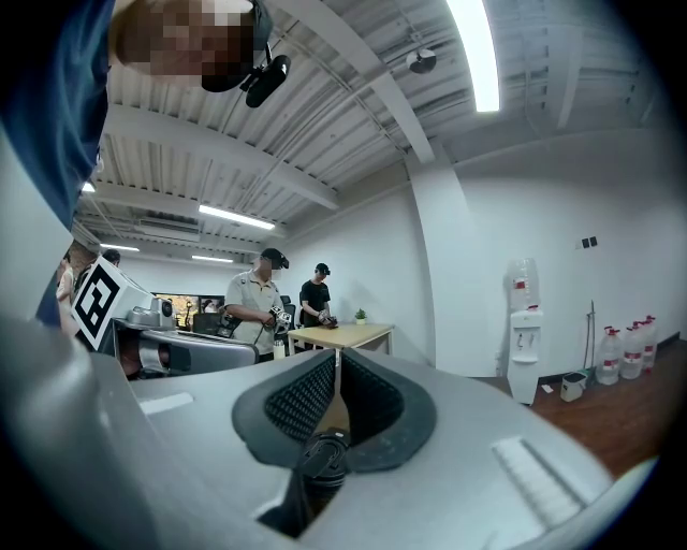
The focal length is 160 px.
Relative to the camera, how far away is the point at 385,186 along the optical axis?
1.97 m

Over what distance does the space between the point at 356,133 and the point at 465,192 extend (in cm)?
135.0

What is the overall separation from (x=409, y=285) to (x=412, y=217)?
0.81 meters

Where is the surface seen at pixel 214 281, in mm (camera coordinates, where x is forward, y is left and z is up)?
(4332, 4080, -349)

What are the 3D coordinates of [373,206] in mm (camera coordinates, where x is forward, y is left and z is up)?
(2168, -424, 905)

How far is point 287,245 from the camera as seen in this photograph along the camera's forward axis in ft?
11.55

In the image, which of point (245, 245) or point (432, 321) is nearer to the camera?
point (432, 321)

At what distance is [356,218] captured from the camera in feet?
7.66

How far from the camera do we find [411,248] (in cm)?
180.4

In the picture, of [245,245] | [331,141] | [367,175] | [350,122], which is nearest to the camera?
[350,122]

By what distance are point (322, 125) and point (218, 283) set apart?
5.23 m

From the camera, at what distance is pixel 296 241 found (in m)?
3.28

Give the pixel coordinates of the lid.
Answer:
(322, 457)

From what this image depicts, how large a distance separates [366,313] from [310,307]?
2.476ft

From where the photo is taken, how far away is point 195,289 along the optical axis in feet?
12.86

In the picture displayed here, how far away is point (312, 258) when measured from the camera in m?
2.91

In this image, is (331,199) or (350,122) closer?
(350,122)

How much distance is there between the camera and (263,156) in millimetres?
1495
